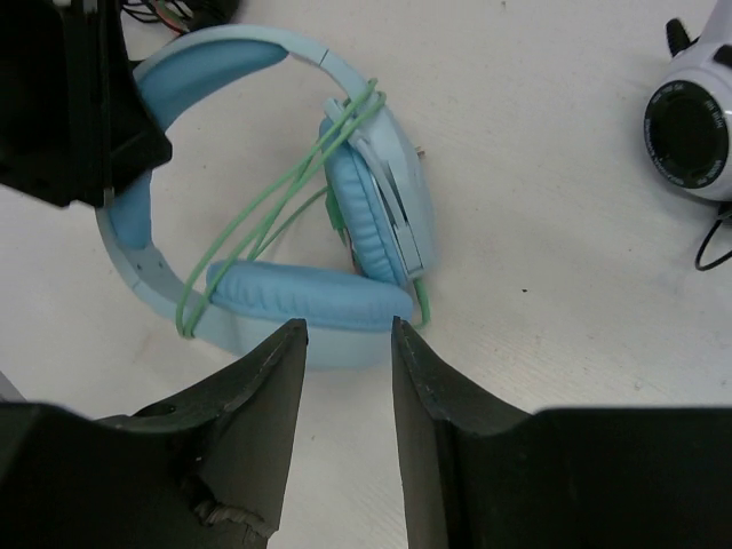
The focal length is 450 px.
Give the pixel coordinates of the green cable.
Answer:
[269,212]

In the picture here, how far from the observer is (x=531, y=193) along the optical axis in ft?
1.11

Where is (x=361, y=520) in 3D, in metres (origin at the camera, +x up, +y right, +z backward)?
(-0.161, -0.003, -0.299)

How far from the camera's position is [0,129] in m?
0.16

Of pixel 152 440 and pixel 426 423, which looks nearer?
pixel 152 440

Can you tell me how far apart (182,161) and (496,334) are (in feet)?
1.10

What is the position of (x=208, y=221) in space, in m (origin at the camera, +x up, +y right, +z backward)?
(0.055, -0.144, -0.407)

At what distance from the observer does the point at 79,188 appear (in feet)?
0.63

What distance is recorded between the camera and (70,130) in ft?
0.59

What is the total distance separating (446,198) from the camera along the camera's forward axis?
13.99 inches

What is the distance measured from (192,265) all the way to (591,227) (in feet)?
1.07

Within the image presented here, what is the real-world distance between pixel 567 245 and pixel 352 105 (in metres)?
0.19

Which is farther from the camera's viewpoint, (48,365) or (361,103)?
(48,365)

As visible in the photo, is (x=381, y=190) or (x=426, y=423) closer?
(x=426, y=423)

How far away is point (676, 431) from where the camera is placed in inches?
1.35

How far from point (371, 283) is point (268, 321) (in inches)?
2.29

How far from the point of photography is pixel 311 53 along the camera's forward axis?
0.23 meters

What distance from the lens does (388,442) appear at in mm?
310
